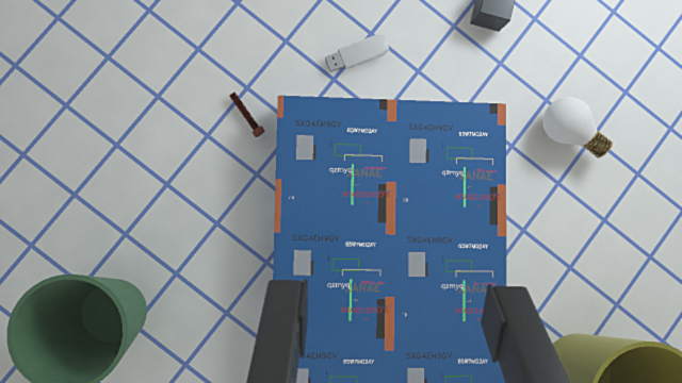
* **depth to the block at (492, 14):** 42.1 cm
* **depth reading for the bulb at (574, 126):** 41.1 cm
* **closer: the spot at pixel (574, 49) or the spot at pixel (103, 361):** the spot at pixel (103, 361)
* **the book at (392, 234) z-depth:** 39.5 cm
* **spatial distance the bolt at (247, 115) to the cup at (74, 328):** 19.8 cm
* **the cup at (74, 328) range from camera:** 39.0 cm
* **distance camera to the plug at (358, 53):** 42.9 cm
